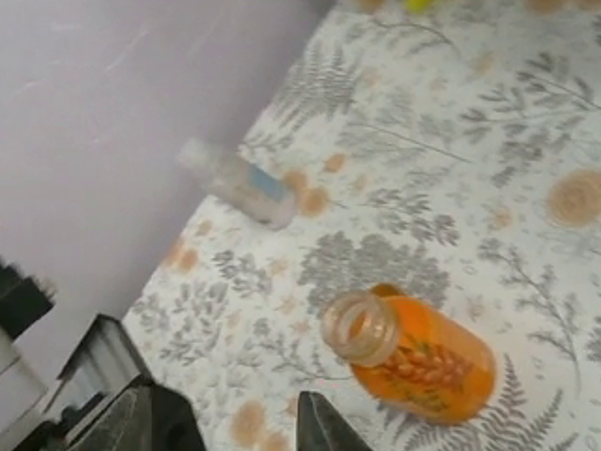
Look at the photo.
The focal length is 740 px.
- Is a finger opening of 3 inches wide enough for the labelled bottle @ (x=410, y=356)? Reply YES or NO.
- YES
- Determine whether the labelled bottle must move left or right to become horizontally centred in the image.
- left
